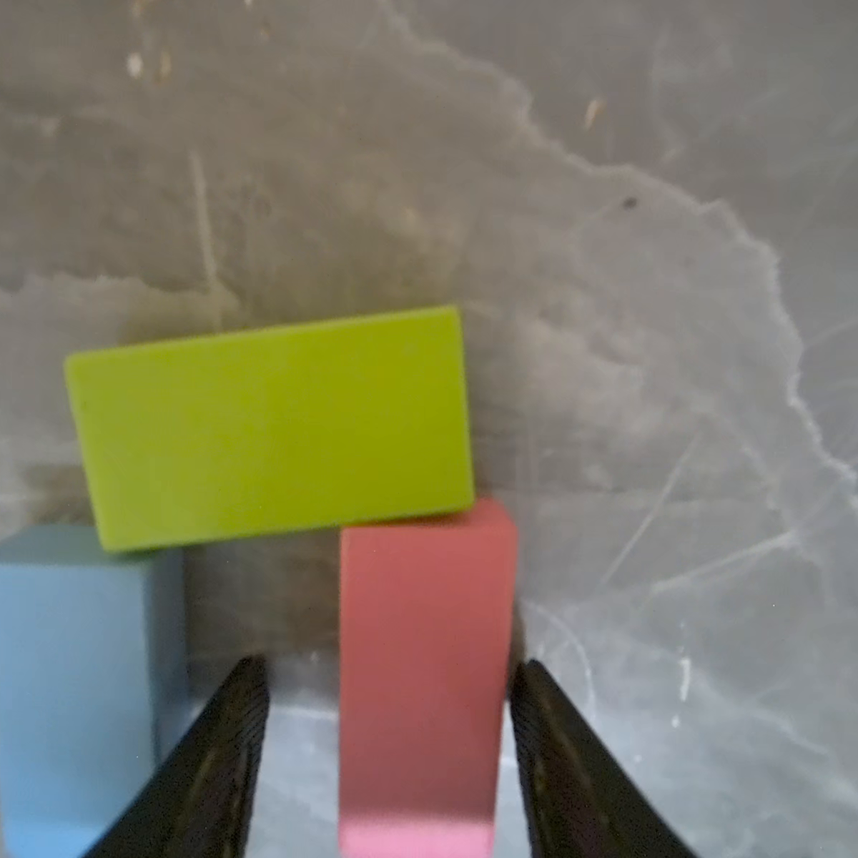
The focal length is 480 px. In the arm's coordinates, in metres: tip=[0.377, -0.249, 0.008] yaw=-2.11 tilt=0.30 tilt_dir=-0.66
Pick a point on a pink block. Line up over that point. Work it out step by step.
Pink block: pixel (423, 653)
Going straight down, the gripper lands at: (382, 687)
Gap right in the picture ≈ 0.007 m
Gap up in the picture ≈ 0.016 m
Picture right, in the arm's axes = (cos(yaw), sin(yaw)) = (cos(-2.11), sin(-2.11)) = (-0.513, -0.858)
Picture up, in the arm's axes = (-sin(yaw), cos(yaw)) = (0.858, -0.513)
Move = gap right × picture right + gap up × picture up = 0.007 × (-0.513, -0.858) + 0.016 × (0.858, -0.513) = (0.010, -0.014) m
New position = tip + move = (0.377, -0.249) + (0.010, -0.014) = (0.387, -0.263) m
Distance to move = √(0.010² + (-0.014)²) = 0.017 m
Already lined up (within 0.02 m)? 0.017 < 0.02, so yes
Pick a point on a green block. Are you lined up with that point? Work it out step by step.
Green block: pixel (272, 426)
Going straight down, the gripper lands at: (382, 687)
Gap right in the picture ≈ -0.017 m
Gap up in the picture ≈ 0.052 m
Picture right, in the arm's axes = (cos(yaw), sin(yaw)) = (cos(-2.11), sin(-2.11)) = (-0.513, -0.858)
Picture up, in the arm's axes = (-sin(yaw), cos(yaw)) = (0.858, -0.513)
Move = gap right × picture right + gap up × picture up = -0.017 × (-0.513, -0.858) + 0.052 × (0.858, -0.513) = (0.053, -0.012) m
New position = tip + move = (0.377, -0.249) + (0.053, -0.012) = (0.430, -0.261) m
Distance to move = √(0.053² + (-0.012)²) = 0.054 m
Lined up (within 0.02 m)? 0.054 ≥ 0.02, so no
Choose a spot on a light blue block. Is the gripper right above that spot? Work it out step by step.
Light blue block: pixel (71, 668)
Going straight down, the gripper lands at: (382, 687)
Gap right in the picture ≈ -0.052 m
Gap up in the picture ≈ 0.013 m
Picture right, in the arm's axes = (cos(yaw), sin(yaw)) = (cos(-2.11), sin(-2.11)) = (-0.513, -0.858)
Picture up, in the arm's axes = (-sin(yaw), cos(yaw)) = (0.858, -0.513)
Move = gap right × picture right + gap up × picture up = -0.052 × (-0.513, -0.858) + 0.013 × (0.858, -0.513) = (0.038, 0.038) m
New position = tip + move = (0.377, -0.249) + (0.038, 0.038) = (0.415, -0.211) m
Distance to move = √(0.038² + 0.038²) = 0.054 m
Lined up (within 0.02 m)? 0.054 ≥ 0.02, so no
